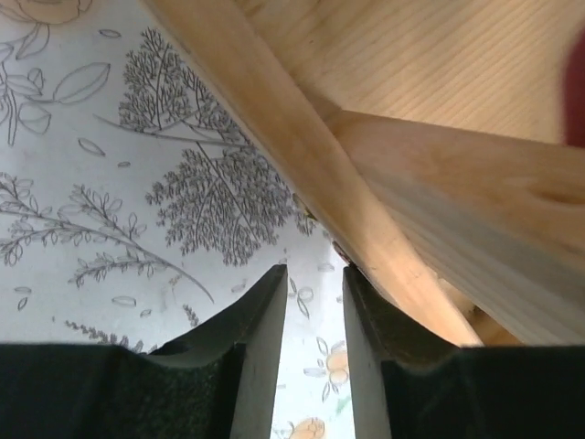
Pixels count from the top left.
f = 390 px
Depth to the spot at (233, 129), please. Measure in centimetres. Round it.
I'd say 15 cm.
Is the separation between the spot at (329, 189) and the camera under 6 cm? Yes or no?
no
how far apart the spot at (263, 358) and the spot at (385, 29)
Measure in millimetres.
Estimated: 129 mm.
